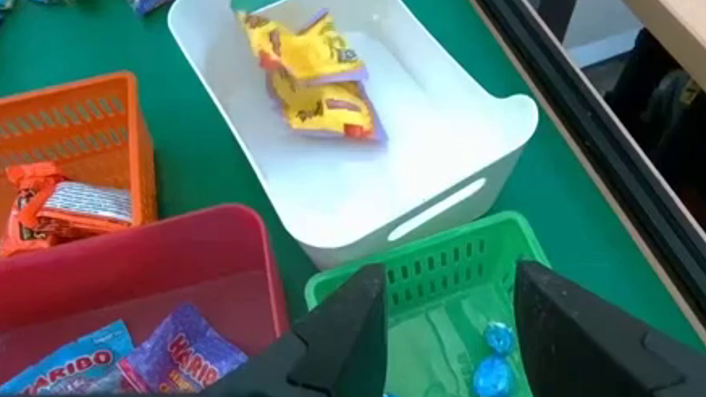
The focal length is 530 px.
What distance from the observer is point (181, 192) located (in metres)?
0.350

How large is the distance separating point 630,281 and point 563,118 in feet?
0.383

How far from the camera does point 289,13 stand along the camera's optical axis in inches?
13.89

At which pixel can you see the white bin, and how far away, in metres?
(416, 129), 0.343 metres

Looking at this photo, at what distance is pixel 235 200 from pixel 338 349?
28.4 cm

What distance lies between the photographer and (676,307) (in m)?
0.277

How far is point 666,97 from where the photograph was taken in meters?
0.841

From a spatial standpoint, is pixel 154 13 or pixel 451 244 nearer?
pixel 451 244

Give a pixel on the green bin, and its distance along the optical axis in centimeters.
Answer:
(432, 281), 27.8 centimeters

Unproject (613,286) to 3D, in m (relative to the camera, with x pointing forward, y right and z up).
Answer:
(0.287, 0.149, -0.050)

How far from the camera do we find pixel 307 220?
0.328m

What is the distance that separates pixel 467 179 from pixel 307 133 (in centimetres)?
13.1

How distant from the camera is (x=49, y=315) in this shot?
30.8 cm

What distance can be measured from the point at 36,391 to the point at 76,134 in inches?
6.20

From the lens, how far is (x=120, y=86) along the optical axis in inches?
12.94

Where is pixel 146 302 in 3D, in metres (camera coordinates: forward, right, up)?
(0.312, -0.118, -0.060)

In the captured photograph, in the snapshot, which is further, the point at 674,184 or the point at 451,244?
the point at 674,184

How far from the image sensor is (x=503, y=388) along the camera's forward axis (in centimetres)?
25.3
